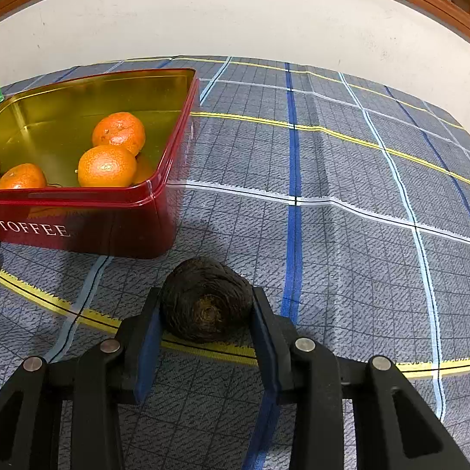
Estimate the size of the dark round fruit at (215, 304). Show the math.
Actual span ~ 3.7 cm
Edge pixels: (162, 287), (248, 315)
Span in pixels = sqrt((248 - 162)**2 + (315 - 287)**2) = 90 px
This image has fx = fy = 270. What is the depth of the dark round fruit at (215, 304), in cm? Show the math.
Distance from the camera = focal length * actual span / span in pixels = 270 * 3.7 / 90 = 11.1 cm
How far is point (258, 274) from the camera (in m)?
0.137
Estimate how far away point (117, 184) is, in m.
0.159
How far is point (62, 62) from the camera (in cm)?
54.7
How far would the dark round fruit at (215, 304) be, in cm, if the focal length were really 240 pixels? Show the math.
Distance from the camera = focal length * actual span / span in pixels = 240 * 3.7 / 90 = 9.9 cm
